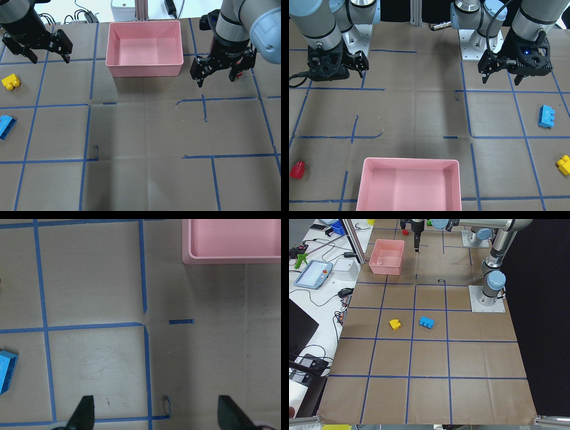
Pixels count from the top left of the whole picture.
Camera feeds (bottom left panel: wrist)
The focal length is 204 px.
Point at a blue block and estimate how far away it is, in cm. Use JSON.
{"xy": [6, 370], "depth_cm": 46.9}
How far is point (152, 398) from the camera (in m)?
0.508
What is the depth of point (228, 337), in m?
0.492
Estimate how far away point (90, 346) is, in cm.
49.4
